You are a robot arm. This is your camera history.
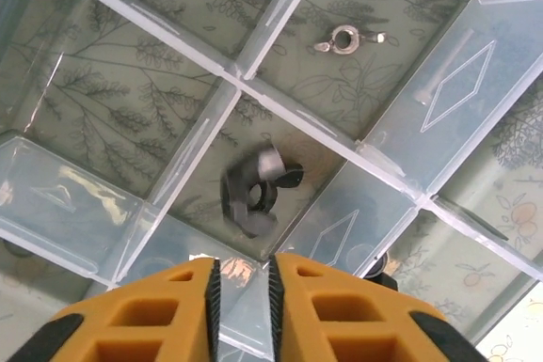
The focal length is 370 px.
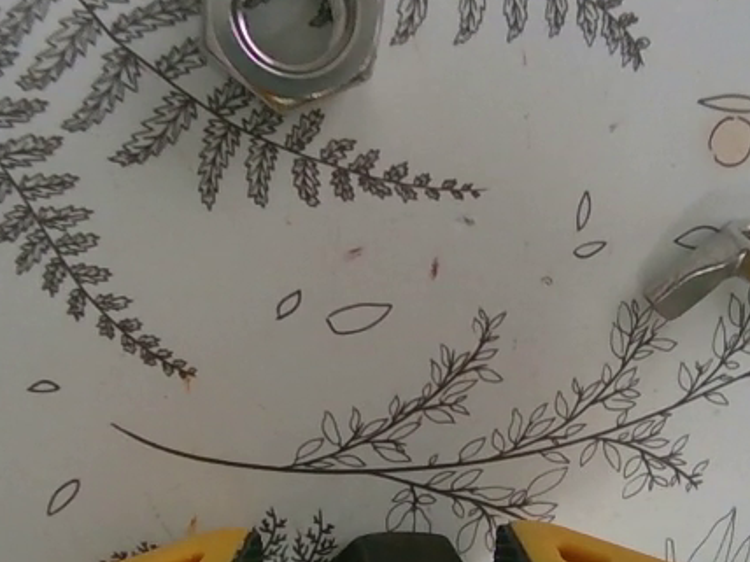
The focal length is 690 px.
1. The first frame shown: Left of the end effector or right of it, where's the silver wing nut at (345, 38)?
Hmm, right.
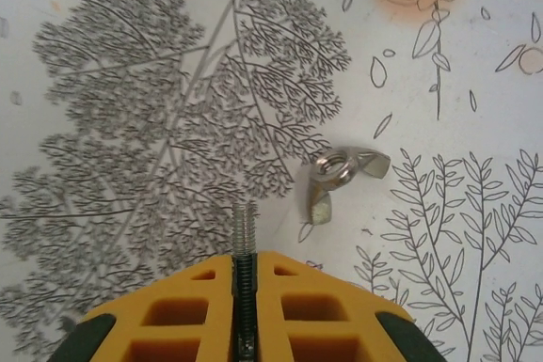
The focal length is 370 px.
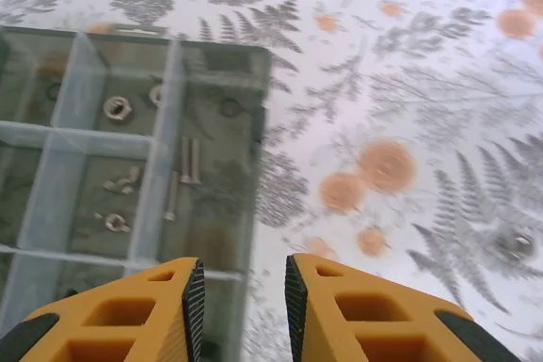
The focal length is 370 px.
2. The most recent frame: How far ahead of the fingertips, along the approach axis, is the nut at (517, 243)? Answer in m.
0.132 metres or so.
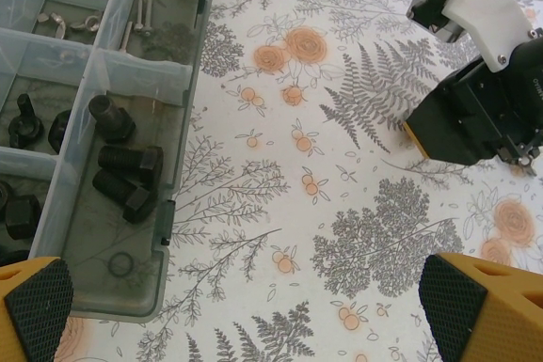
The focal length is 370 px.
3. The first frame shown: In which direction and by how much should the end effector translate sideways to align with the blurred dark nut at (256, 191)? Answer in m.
That's 0.006 metres right.
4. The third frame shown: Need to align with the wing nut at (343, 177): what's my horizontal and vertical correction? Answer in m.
Shift it 0.027 metres right and 0.018 metres up.
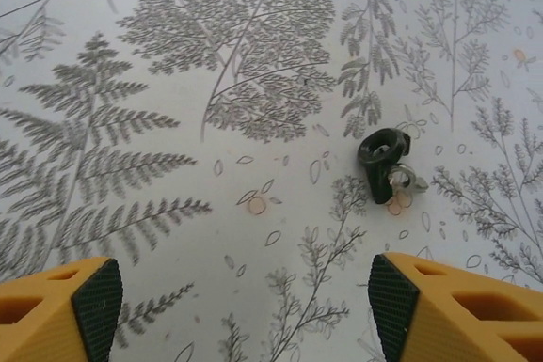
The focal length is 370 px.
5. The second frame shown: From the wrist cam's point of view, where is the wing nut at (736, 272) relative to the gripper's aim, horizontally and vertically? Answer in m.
Correction is 0.048 metres right and 0.036 metres up.
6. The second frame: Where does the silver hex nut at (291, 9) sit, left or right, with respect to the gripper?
Left, as far as I can tell.
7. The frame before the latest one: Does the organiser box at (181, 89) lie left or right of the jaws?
Easy: left.
